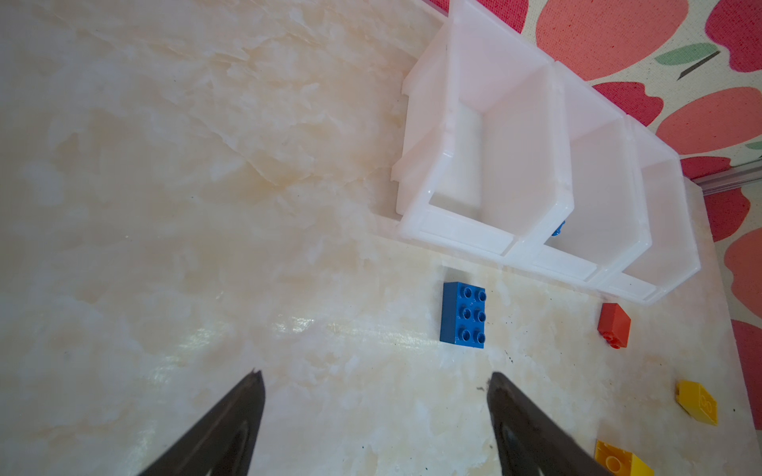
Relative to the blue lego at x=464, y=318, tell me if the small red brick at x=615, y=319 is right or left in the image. Right
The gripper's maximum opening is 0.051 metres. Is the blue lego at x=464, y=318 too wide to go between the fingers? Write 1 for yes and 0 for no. 0
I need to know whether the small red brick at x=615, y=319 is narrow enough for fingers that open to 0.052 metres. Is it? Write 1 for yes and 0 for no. 1
